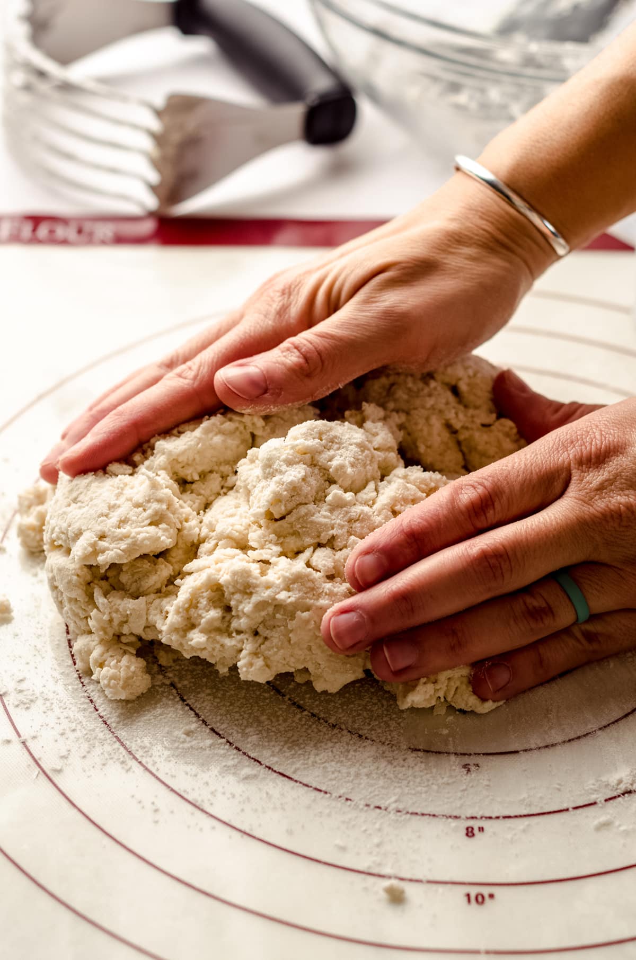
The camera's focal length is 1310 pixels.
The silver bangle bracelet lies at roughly 51.6 cm from the camera.
